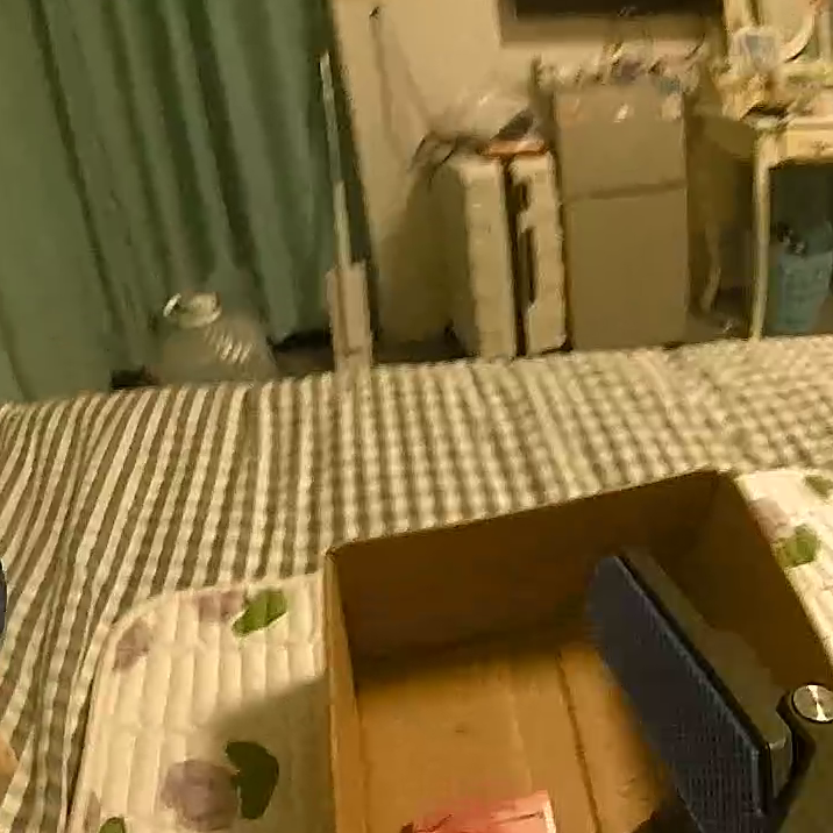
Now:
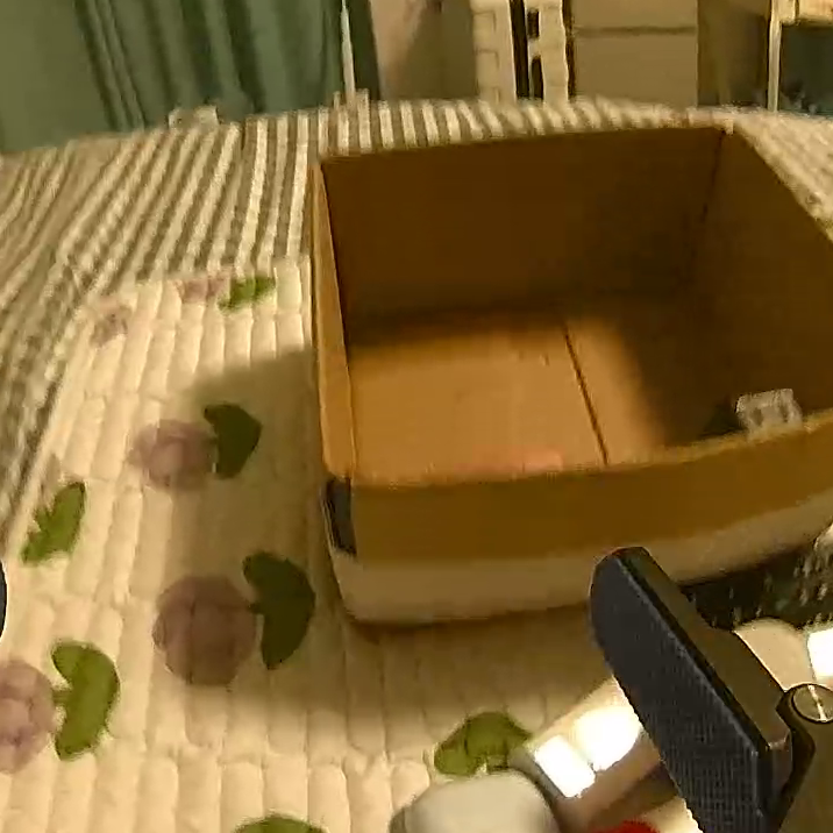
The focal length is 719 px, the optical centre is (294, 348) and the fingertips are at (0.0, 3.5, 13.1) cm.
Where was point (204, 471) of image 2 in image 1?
[230, 812]
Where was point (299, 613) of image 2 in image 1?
out of view
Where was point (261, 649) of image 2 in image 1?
out of view
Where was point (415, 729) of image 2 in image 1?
out of view
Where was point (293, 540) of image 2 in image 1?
out of view
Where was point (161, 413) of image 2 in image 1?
[186, 749]
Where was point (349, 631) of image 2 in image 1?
out of view
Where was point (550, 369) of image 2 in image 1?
[543, 701]
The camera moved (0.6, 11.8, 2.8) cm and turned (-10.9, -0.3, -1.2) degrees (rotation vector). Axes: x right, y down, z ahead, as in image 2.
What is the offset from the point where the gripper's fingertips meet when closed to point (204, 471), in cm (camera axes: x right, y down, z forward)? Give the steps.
In image 1: (230, 812)
Lens distortion: too large to triangulate
Estimated depth: about 32.7 cm
Right of the camera: about -4.2 cm
Down from the camera: about 5.7 cm
Offset = (right, down, depth) - fingertips = (-4.2, 5.7, 32.7) - (0.0, 3.5, 13.1) = (-4.2, 2.2, 19.6) cm
Between the fingers? no
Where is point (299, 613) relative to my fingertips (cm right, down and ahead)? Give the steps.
In image 1: out of view, so can't triangulate
Estimated depth: about 26.6 cm
Right of the camera: about 0.2 cm
Down from the camera: about 10.3 cm
Offset = (right, down, depth) - fingertips = (0.2, 10.3, 26.6) - (0.0, 3.5, 13.1) = (0.2, 6.8, 13.5) cm
Between the fingers? no
